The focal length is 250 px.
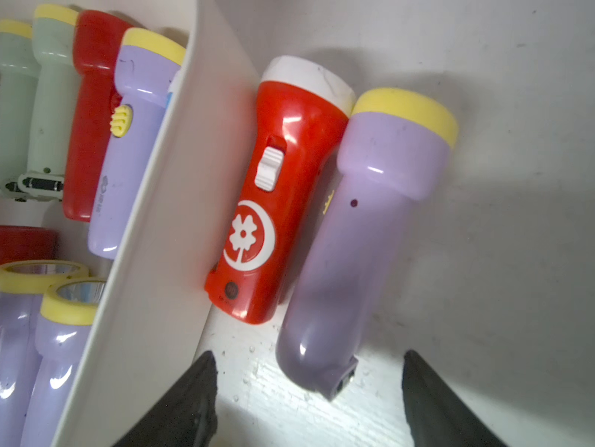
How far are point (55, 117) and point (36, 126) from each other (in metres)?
0.015

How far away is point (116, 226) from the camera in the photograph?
14.5 cm

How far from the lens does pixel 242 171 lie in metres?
0.127

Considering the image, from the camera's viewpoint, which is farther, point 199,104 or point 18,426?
point 18,426

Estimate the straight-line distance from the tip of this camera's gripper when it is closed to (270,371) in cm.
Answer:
6.1

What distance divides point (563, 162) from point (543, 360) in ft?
0.266

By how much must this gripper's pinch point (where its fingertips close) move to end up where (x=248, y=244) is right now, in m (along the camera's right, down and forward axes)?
(-0.028, -0.041, 0.024)

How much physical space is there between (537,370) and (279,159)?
0.140 m

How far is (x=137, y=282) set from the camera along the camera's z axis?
0.305ft

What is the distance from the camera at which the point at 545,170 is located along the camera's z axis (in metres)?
0.107

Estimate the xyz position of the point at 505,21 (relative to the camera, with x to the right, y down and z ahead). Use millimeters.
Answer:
(103, -93, 118)

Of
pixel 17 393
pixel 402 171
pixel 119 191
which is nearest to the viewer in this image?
pixel 402 171

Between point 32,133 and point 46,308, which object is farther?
point 32,133

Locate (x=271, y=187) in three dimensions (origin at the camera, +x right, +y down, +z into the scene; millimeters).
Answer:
(-11, -15, 113)

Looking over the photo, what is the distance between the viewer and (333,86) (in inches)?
4.14

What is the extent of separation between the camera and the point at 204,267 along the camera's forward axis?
5.00 inches

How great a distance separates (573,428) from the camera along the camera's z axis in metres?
0.097

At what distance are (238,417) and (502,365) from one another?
140 mm

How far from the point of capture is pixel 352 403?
0.419 ft

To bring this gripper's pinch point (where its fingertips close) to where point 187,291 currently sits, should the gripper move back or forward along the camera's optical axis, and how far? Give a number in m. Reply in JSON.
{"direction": "forward", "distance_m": 0.025}

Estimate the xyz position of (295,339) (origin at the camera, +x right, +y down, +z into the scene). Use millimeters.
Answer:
(-1, 46, 106)

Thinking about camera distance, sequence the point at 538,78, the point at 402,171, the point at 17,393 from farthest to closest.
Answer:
1. the point at 17,393
2. the point at 538,78
3. the point at 402,171

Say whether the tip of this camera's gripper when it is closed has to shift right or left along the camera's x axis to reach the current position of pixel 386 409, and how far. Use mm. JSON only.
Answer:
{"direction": "right", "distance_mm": 39}

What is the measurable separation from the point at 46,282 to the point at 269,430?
15.9cm

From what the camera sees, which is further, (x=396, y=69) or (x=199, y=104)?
(x=396, y=69)

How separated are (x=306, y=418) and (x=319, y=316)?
0.071 metres

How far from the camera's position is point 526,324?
0.105m
